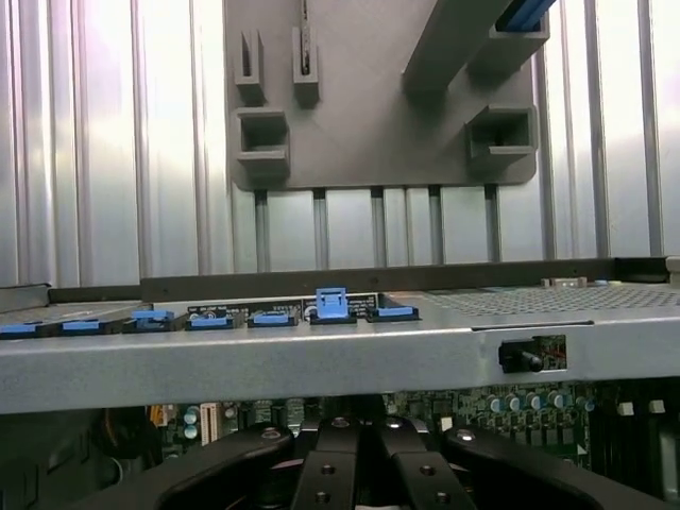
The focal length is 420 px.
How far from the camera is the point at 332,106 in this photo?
281 mm

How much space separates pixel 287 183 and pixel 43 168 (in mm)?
162

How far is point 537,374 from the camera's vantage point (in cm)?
11.9

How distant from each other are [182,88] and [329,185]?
4.72 inches

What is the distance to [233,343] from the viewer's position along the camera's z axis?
0.113m

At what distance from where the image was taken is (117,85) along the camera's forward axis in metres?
0.278

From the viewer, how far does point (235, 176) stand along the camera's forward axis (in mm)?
280

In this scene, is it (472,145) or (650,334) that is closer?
(650,334)

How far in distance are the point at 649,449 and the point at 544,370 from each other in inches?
8.96

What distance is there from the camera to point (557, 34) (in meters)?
0.298

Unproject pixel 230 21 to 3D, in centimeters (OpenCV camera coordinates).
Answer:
(-7.3, -16.0, 27.8)

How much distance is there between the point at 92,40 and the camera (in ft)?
0.913

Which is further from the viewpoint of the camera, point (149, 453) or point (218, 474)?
point (149, 453)

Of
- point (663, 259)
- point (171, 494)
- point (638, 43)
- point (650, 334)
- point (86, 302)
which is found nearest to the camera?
point (171, 494)

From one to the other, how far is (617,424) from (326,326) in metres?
0.244

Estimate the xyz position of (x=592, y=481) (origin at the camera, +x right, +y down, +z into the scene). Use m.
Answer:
(0.049, 0.043, 0.081)

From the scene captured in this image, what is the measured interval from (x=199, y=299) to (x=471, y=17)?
0.216 metres

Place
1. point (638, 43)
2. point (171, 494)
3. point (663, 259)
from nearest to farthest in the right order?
point (171, 494) < point (663, 259) < point (638, 43)

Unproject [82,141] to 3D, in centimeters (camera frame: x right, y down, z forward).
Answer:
(-17.1, -7.9, 27.6)

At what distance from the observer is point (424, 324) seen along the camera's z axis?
129 millimetres

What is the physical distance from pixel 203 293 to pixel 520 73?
0.857 feet

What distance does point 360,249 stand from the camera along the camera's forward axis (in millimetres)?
286
